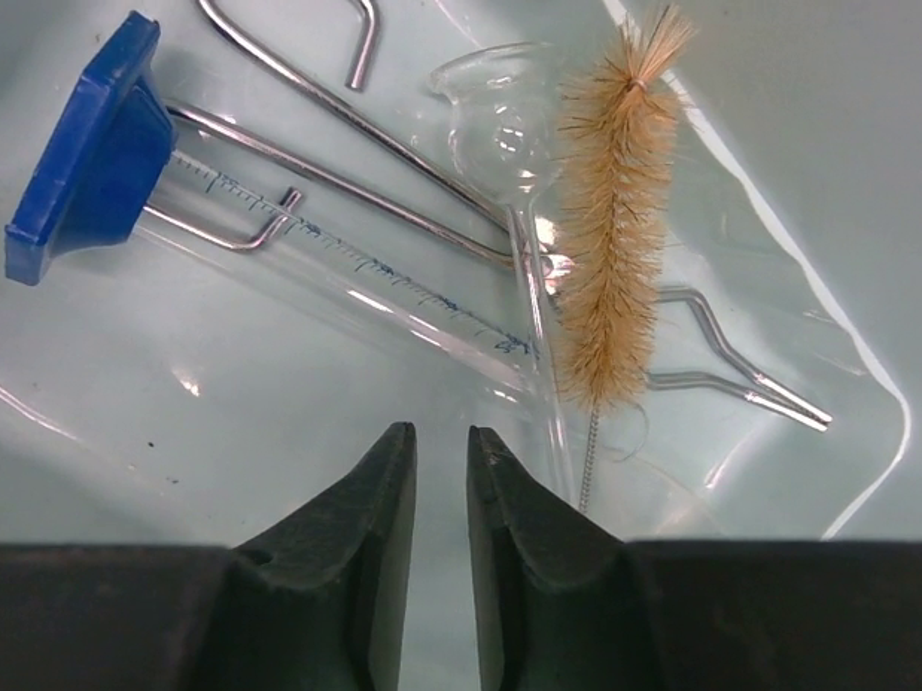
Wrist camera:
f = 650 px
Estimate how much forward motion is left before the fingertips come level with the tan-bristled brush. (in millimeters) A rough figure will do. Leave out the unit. 38
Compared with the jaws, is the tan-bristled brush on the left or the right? right
